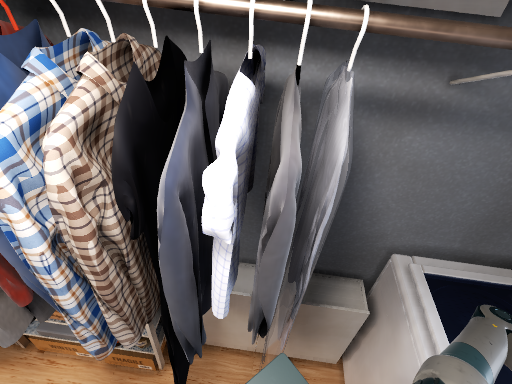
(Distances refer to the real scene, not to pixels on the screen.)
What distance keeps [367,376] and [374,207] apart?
84.3 cm

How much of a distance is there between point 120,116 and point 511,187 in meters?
1.349

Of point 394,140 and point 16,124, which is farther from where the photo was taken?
point 394,140

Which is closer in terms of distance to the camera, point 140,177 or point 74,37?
point 140,177

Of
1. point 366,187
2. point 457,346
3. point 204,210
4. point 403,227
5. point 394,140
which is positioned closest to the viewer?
point 204,210

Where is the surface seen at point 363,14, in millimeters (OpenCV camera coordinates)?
(161, -265, 450)

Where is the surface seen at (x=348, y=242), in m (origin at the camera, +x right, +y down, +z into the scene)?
(0.436, 0.238, 1.421)

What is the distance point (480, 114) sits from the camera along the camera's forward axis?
96.6 centimetres

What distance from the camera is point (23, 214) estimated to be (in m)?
0.454

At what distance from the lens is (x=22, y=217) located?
454mm

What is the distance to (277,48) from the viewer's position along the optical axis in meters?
0.905

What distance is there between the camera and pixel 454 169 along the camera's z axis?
1105mm

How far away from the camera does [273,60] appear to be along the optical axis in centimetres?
92.9

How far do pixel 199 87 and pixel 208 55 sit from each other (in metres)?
0.062

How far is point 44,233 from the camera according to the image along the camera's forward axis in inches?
19.54

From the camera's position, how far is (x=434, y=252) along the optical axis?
1.401m

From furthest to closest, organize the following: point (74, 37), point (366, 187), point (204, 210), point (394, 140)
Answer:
point (366, 187) → point (394, 140) → point (74, 37) → point (204, 210)

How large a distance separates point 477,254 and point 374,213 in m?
0.551

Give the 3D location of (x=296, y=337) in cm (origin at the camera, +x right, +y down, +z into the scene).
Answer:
(22.4, 80.5, 166.6)

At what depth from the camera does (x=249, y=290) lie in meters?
1.483

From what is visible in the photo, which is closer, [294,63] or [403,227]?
[294,63]

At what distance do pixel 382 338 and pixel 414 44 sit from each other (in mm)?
1184

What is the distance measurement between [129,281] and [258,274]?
0.329 metres
